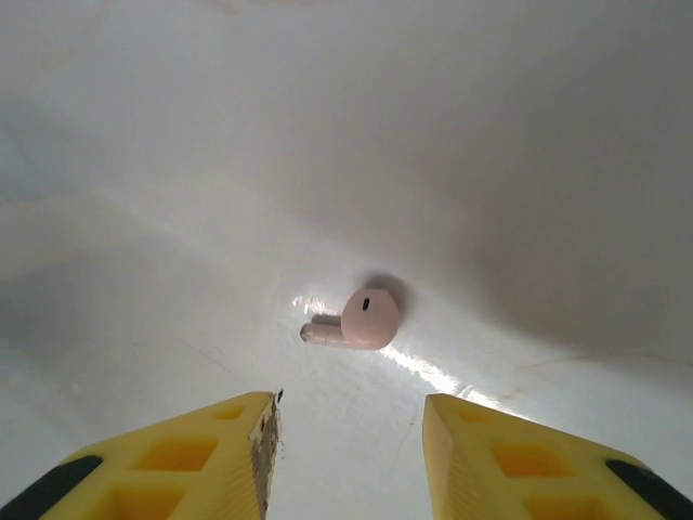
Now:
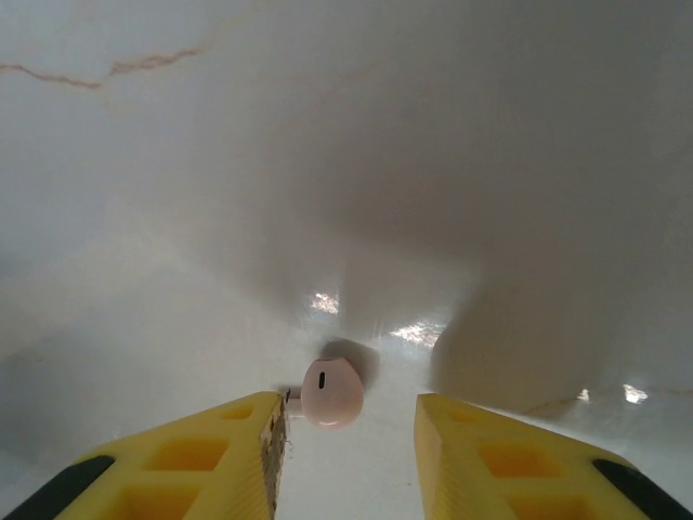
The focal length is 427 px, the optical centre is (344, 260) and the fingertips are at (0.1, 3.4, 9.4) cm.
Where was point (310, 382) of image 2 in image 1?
[353, 305]
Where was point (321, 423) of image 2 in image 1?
[359, 341]
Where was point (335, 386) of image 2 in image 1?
[375, 310]
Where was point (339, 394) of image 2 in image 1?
[378, 318]
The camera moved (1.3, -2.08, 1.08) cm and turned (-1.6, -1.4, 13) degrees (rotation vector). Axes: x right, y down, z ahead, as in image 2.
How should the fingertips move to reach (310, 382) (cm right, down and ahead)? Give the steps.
Match in image 1: (353, 305)
Lens distortion: small
With the camera's turn undone = (353, 305) rotated by (1.6, 1.4, -13) degrees = (372, 289)
Parallax in y = 289 − 382 = -93 px
Pixels from centre = 289 − 260 = 29 px
Depth = (focal length × move down − pixels from centre × move ahead) ÷ parallax = (427 × (-2.08) − 29 × 1.08) ÷ (-93) = (-888.16 − 31.32) ÷ (-93) = -919.48 ÷ (-93) = 9.9 cm
Right of the camera = (x − centre x) × depth ÷ focal length = (310 − 344) × 9.9 ÷ 427 = -0.8 cm
Down from the camera = (y − centre y) × depth ÷ focal length = (382 − 260) × 9.9 ÷ 427 = 2.8 cm
From the fingertips = (right, down, depth) − fingertips = (-0.8, 2.8, 9.9) − (0.1, 3.4, 9.4) = (-0.9, -0.6, 0.5) cm
If I closed now, would that point be between the fingertips? maybe
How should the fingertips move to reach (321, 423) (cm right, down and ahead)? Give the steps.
Match in image 1: (359, 341)
Lens distortion: small
With the camera's turn undone = (359, 341) rotated by (1.6, 1.4, -13) degrees = (386, 322)
Parallax in y = 322 − 423 = -101 px
Pixels from centre = 322 − 260 = 62 px
Depth = (focal length × move down − pixels from centre × move ahead) ÷ parallax = (427 × (-2.08) − 62 × 1.08) ÷ (-101) = (-888.16 − 66.96) ÷ (-101) = -955.12 ÷ (-101) = 9.5 cm
Right of the camera = (x − centre x) × depth ÷ focal length = (321 − 344) × 9.5 ÷ 427 = -0.5 cm
Down from the camera = (y − centre y) × depth ÷ focal length = (423 − 260) × 9.5 ÷ 427 = 3.6 cm
From the fingertips = (right, down, depth) − fingertips = (-0.5, 3.6, 9.5) − (0.1, 3.4, 9.4) = (-0.6, 0.2, 0.1) cm
If I closed now, would that point be between the fingertips? yes
